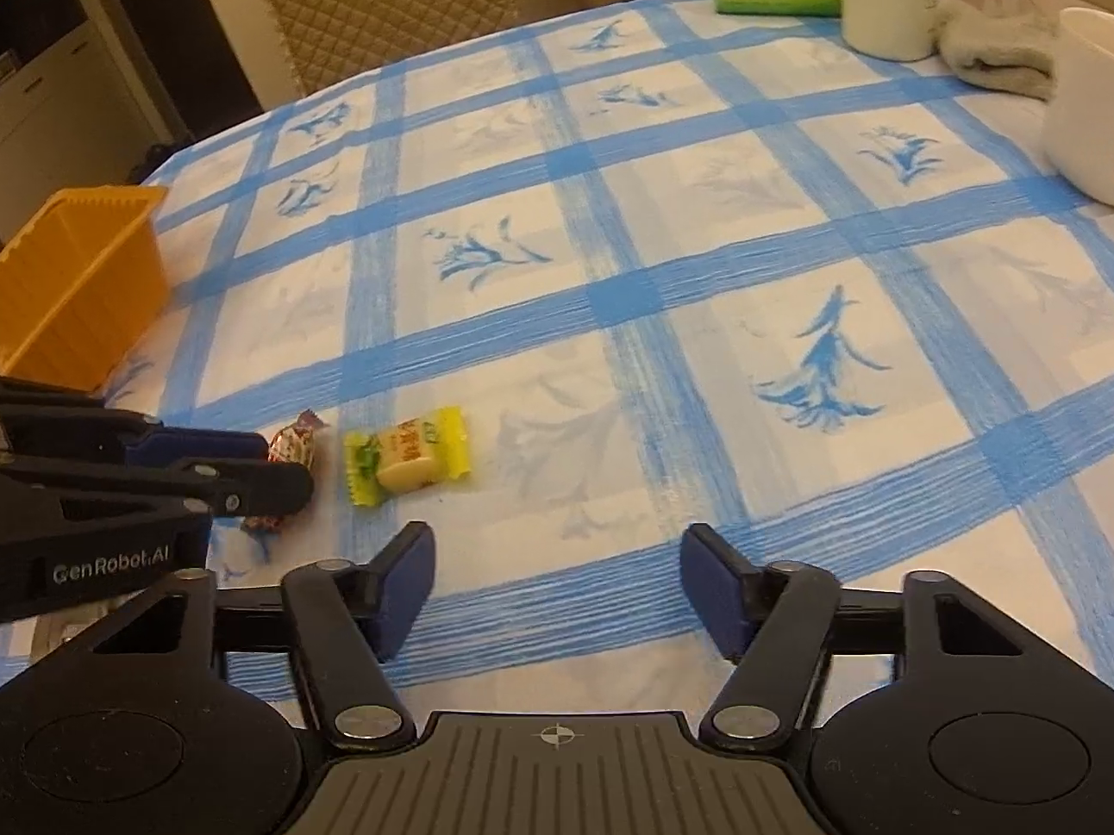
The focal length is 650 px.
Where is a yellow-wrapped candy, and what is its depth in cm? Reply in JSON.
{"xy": [421, 452], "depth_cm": 21.7}
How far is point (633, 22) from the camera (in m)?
0.460
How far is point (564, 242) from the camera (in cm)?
29.1
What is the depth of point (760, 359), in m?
0.225
